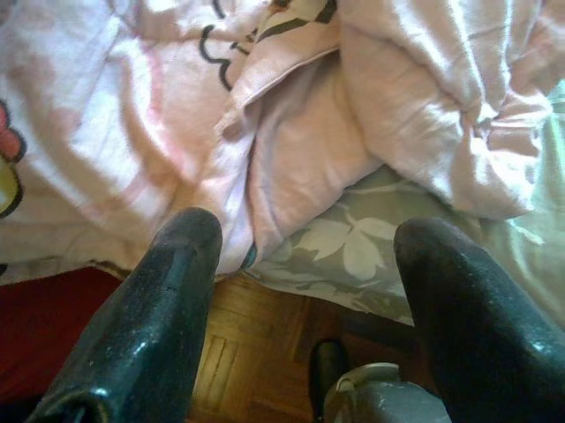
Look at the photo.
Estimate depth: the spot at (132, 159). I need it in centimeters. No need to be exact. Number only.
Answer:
24
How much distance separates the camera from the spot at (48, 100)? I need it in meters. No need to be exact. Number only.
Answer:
0.22
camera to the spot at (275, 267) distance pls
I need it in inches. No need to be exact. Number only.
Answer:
13
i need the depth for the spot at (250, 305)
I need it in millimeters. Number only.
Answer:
662
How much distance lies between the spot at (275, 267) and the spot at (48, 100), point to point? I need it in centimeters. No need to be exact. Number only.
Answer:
22
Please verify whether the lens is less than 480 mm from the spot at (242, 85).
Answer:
Yes
